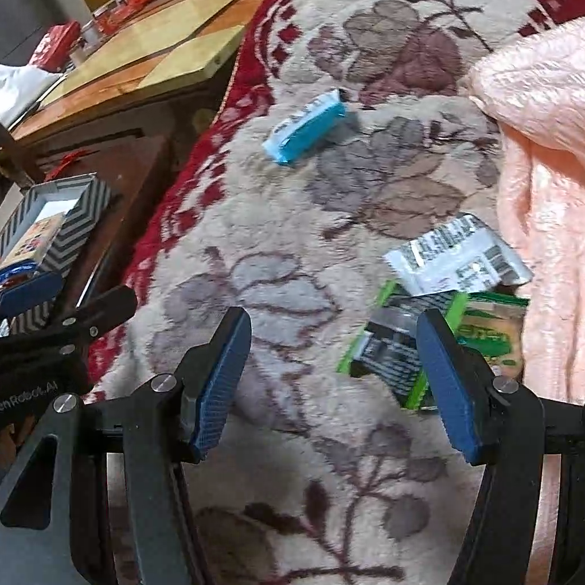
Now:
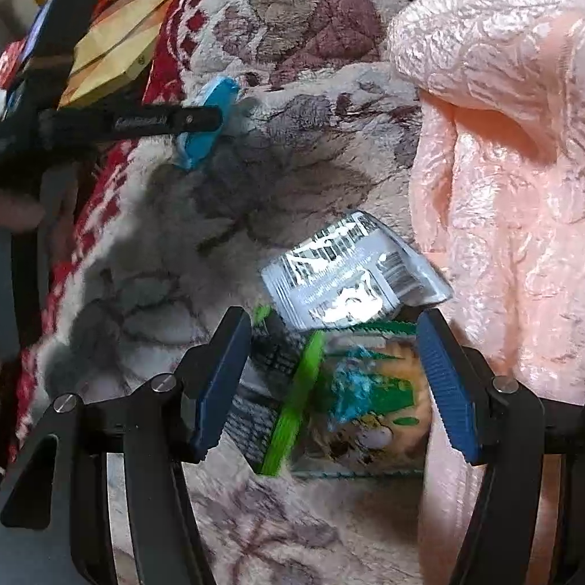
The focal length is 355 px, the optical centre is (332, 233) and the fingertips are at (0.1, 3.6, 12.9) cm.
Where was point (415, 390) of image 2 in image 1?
[512, 342]
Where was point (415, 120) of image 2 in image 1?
[492, 149]
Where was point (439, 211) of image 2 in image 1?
[521, 220]
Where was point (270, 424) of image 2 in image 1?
[417, 363]
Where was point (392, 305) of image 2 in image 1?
[496, 282]
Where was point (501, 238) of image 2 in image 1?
[569, 239]
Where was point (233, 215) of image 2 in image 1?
[349, 210]
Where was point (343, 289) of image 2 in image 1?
[459, 269]
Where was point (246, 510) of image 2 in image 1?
[369, 452]
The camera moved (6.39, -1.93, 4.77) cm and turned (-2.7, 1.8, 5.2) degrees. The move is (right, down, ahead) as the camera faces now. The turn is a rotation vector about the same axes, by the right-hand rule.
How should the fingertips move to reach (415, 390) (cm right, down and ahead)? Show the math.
Match in image 1: (512, 342)
Lens distortion: too large to triangulate
Depth by eye ≈ 12.3 cm
Right of the camera ≈ 3.2 cm
Down from the camera ≈ 6.0 cm
From the fingertips = (right, down, depth) − fingertips = (3.2, 6.0, 12.3) − (0.1, 3.6, 12.9) = (3.1, 2.4, -0.6) cm
Is that point where the fingertips would close? no
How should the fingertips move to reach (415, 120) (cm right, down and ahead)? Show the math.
Match in image 1: (492, 149)
Lens distortion: too large to triangulate
Depth by eye ≈ 22.4 cm
Right of the camera ≈ 5.5 cm
Down from the camera ≈ -7.6 cm
From the fingertips = (right, down, depth) − fingertips = (5.5, -7.6, 22.4) − (0.1, 3.6, 12.9) = (5.4, -11.2, 9.5) cm
Is that point where the fingertips would close? no
